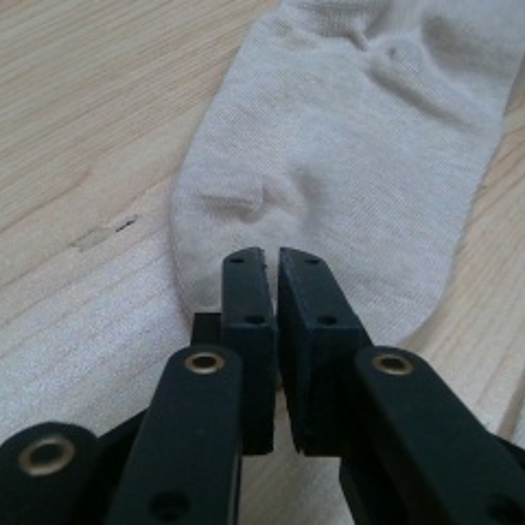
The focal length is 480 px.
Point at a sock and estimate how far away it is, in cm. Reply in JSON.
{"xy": [346, 141], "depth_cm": 13.6}
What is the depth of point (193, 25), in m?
0.17
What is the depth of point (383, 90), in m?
0.15
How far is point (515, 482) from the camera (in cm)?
4.7
